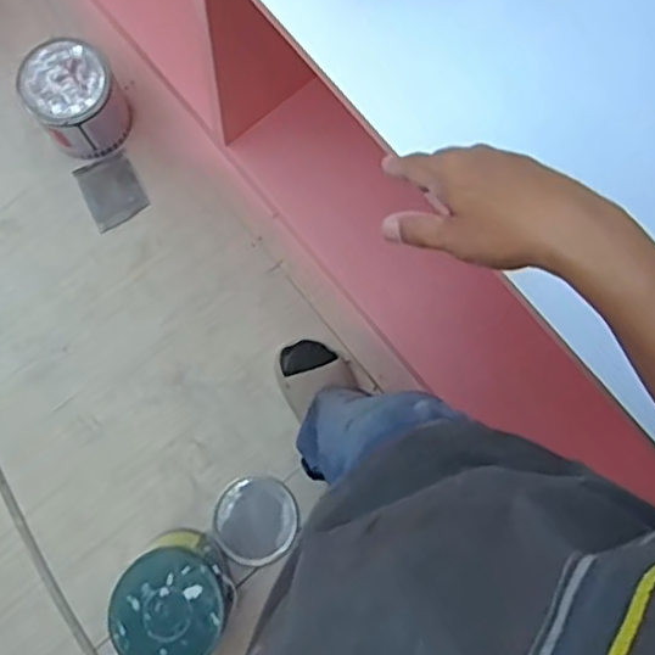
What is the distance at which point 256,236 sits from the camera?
4.631 feet

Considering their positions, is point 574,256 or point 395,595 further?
point 574,256

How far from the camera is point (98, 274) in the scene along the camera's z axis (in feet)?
4.601

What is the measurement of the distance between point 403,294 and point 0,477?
78.6 centimetres

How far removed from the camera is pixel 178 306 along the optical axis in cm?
142.0

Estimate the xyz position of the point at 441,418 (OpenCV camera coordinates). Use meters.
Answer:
(0.103, 0.076, 0.705)

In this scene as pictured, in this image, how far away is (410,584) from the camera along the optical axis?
37.5cm

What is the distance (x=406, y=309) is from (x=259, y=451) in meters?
0.377

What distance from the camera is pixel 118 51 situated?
54.98 inches

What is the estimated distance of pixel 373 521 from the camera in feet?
1.555

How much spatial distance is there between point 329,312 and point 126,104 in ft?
1.854

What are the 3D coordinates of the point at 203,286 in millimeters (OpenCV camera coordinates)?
(-240, -89, 1422)

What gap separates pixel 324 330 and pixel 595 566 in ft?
3.706

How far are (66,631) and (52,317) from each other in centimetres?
53.4

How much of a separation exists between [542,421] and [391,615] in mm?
1021

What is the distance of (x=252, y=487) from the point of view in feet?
4.679

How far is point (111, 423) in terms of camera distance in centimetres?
139.3

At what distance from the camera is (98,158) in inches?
55.00

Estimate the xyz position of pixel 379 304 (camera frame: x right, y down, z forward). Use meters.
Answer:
(0.093, -0.053, 1.381)
